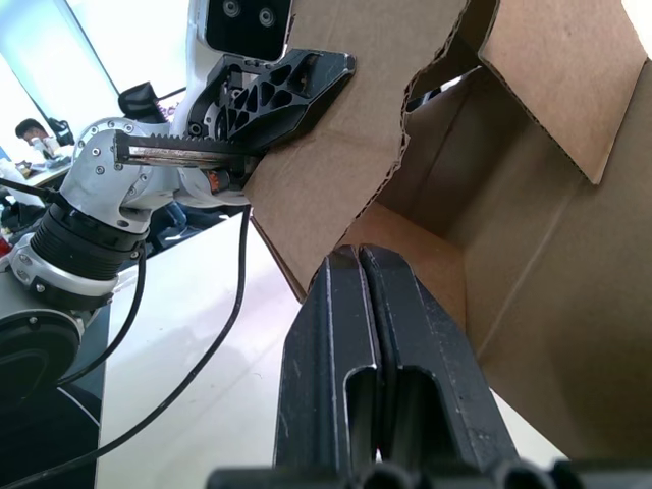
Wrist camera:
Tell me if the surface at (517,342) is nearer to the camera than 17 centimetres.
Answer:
Yes
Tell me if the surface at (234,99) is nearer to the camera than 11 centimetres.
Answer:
No
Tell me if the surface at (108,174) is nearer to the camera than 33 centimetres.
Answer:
Yes
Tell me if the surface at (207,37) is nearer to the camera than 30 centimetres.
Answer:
Yes
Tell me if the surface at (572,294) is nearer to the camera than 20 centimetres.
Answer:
Yes
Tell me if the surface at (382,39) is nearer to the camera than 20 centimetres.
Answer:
Yes
